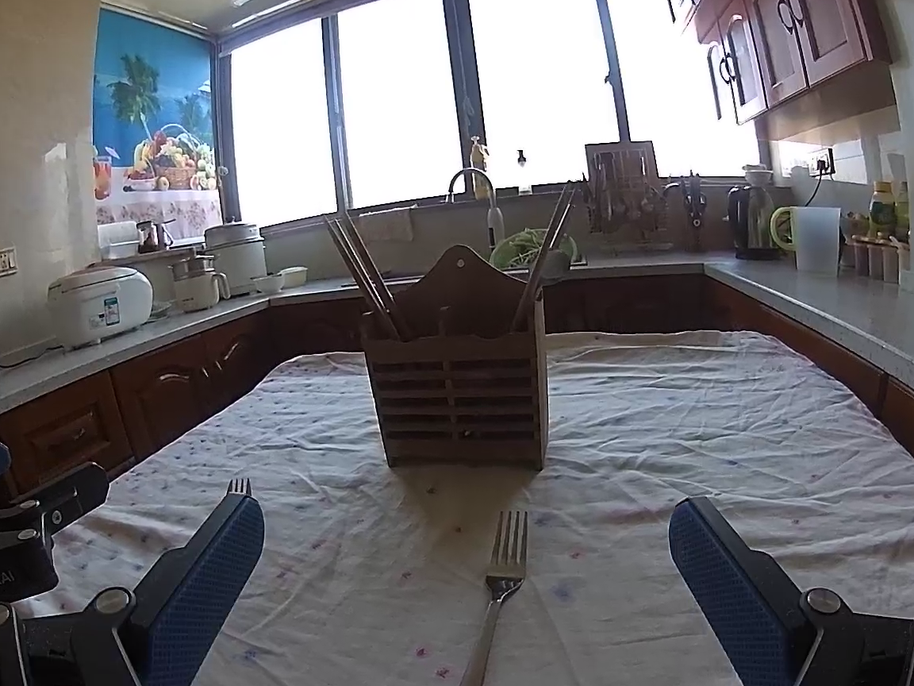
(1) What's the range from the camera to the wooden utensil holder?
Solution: 0.402 meters.
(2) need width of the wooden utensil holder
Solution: I'd say 0.150 meters.
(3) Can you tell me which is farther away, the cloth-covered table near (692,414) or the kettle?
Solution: The kettle is farther.
